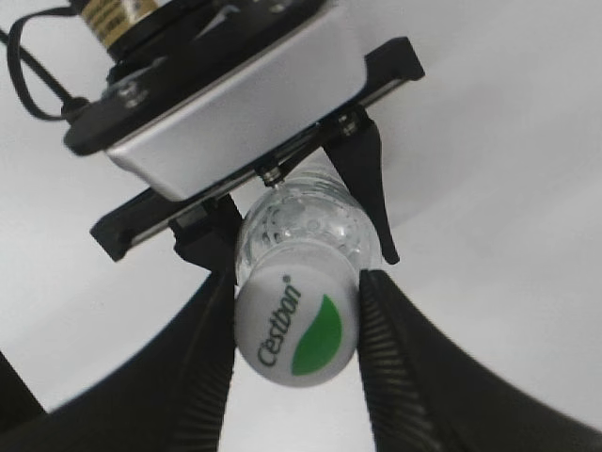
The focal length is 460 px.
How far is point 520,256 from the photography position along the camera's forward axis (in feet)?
0.90

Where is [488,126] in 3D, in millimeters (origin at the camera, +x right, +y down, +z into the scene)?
(106, -47, 265)

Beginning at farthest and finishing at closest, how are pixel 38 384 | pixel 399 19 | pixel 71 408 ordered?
1. pixel 38 384
2. pixel 399 19
3. pixel 71 408

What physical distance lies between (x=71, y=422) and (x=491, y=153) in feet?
0.84

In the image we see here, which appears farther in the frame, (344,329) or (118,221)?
(118,221)

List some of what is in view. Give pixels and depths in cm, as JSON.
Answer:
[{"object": "white cap", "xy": [296, 325], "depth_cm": 10.8}]

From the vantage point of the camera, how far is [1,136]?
292 millimetres

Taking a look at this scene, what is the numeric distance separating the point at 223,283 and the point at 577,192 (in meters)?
0.24

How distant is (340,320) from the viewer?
10.6cm

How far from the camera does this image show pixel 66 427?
60 millimetres

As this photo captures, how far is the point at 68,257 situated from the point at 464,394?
28.9 centimetres

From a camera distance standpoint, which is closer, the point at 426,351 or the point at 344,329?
the point at 426,351

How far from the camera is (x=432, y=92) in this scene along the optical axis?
26.6 centimetres

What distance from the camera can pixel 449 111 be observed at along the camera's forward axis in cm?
26.6

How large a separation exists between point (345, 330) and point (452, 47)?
0.684ft

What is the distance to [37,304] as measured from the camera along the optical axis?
0.30m

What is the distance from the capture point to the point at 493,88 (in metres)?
0.26

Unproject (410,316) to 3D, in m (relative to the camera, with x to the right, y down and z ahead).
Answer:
(0.022, 0.022, 0.093)
